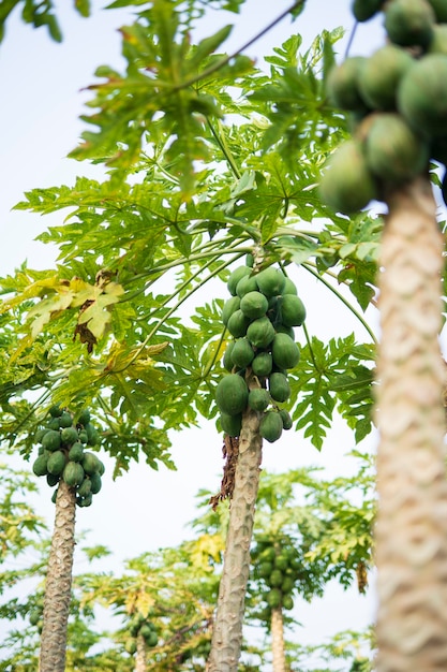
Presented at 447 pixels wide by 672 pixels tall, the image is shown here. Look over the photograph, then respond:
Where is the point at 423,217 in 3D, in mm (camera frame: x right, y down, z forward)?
(330, -195, 1199)

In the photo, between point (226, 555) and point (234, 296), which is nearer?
point (226, 555)

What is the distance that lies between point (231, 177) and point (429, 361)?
3.65 m

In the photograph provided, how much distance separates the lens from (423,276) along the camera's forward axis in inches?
45.6

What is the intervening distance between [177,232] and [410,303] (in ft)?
6.62

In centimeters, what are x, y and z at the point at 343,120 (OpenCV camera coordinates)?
(39, -69, 234)

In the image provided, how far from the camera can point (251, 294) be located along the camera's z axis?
10.3 feet

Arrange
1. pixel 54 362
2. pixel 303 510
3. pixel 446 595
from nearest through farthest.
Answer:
pixel 446 595
pixel 54 362
pixel 303 510

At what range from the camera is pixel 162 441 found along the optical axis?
5766 mm

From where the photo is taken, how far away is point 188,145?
1.79 meters

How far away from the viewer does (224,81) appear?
3510 mm

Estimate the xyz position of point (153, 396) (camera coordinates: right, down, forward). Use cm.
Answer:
(-36, 31, 378)

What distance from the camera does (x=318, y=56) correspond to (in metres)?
3.87

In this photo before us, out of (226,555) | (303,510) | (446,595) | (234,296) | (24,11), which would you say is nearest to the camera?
(446,595)

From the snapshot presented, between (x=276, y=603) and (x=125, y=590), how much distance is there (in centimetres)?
167

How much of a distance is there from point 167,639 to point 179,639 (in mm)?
187

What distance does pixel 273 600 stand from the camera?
8078 millimetres

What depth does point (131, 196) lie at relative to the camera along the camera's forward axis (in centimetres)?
294

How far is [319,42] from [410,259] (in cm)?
303

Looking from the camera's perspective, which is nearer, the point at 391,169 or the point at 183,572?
the point at 391,169

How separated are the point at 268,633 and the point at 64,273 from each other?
7530 mm

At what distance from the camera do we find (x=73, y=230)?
3.29 m

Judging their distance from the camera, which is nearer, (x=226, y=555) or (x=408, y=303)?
(x=408, y=303)
